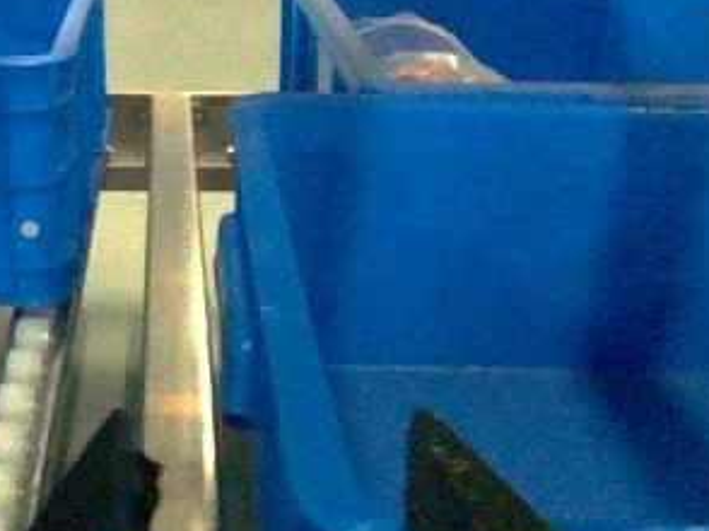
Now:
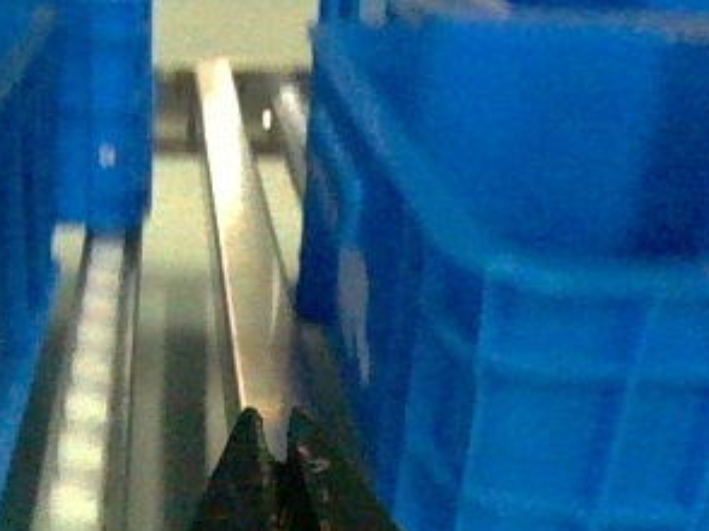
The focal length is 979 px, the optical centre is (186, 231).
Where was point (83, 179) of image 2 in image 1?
[5, 254]
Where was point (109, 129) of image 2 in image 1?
[32, 202]
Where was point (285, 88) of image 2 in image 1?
hidden
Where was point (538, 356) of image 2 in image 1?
out of view
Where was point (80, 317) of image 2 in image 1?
out of view
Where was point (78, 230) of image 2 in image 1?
out of view
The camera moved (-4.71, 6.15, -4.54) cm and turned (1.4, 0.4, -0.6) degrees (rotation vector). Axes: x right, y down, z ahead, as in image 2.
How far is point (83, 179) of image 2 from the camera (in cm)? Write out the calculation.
Match in image 1: (5, 254)
Lens distortion: small
Corrected for the turn = (5, 254) rotated by (-1.4, -0.4, 0.6) degrees = (-3, 276)
Shift in y = 276 − 179 = 97 px
Pixels from centre = 276 − 231 = 45 px
Depth = (focal length × move down − pixels from centre × move ahead) ÷ shift = (979 × 6.15 − 45 × (-4.54)) ÷ 97 = (6020.85 − (-204.3)) ÷ 97 = 6225.15 ÷ 97 = 64.2 cm
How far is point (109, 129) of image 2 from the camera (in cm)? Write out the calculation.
Match in image 1: (32, 202)
Lens distortion: small
Corrected for the turn = (32, 202) rotated by (-1.4, -0.4, 0.6) degrees = (25, 224)
Shift in y = 224 − 129 = 95 px
Pixels from centre = 224 − 231 = -7 px
Depth = (focal length × move down − pixels from centre × move ahead) ÷ shift = (979 × 6.15 − (-7) × (-4.54)) ÷ 95 = (6020.85 − 31.78) ÷ 95 = 5989.07 ÷ 95 = 63.0 cm
